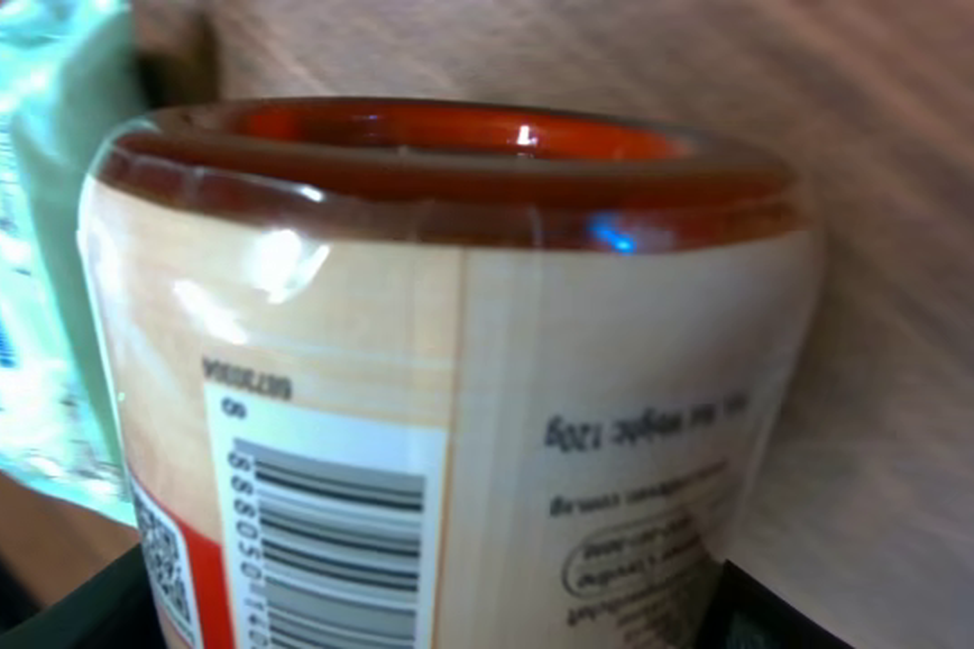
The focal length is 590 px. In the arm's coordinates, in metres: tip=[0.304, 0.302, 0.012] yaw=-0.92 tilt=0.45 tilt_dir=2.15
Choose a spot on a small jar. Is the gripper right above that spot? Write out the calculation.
Small jar: at (453, 303)
Where the gripper would land: (482, 457)
Gap right in the picture ≈ 0.017 m, after correcting for the viewing angle (in raw pixels, the point is left of the landing spot)
Gap up in the picture ≈ 0.054 m
Picture right, in the arm's axes = (cos(yaw), sin(yaw)) = (cos(-0.92), sin(-0.92)) = (0.606, -0.796)
Picture up, in the arm's axes = (-sin(yaw), cos(yaw)) = (0.796, 0.606)
Move = gap right · picture right + gap up · picture up = 0.017 · (0.606, -0.796) + 0.054 · (0.796, 0.606) = (0.053, 0.019) m
Target = tip + move = (0.304, 0.302) + (0.053, 0.019) = (0.357, 0.321) m
Length of the move = √(0.053² + 0.019²) = 0.056 m
Lined up (within 0.02 m)? 0.056 ≥ 0.02, so no
